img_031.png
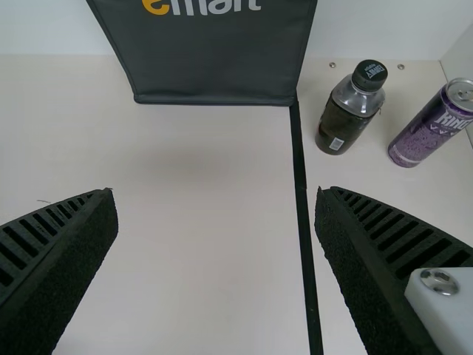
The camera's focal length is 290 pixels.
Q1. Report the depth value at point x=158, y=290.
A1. 40.3 centimeters.

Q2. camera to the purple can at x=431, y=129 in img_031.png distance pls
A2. 40.2 centimeters.

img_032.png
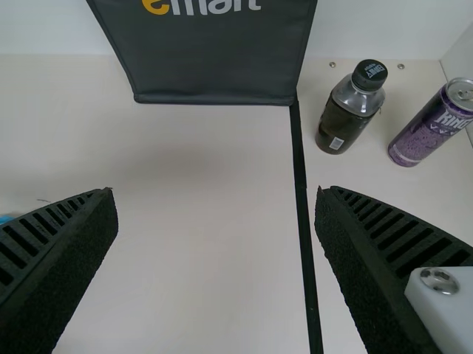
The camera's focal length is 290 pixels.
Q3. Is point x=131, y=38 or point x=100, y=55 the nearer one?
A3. Point x=131, y=38.

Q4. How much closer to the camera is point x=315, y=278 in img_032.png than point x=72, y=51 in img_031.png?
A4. 17.2 centimeters.

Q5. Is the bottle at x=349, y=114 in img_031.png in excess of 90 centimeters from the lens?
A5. No.

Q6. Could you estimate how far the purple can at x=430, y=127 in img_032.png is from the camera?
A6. 40.1 centimeters.

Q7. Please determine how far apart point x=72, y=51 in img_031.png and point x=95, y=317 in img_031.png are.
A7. 50.8 centimeters.

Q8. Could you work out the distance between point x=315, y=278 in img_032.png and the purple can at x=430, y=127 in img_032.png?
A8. 26.8 centimeters.

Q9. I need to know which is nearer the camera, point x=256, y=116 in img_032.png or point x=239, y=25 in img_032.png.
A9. Point x=239, y=25 in img_032.png.

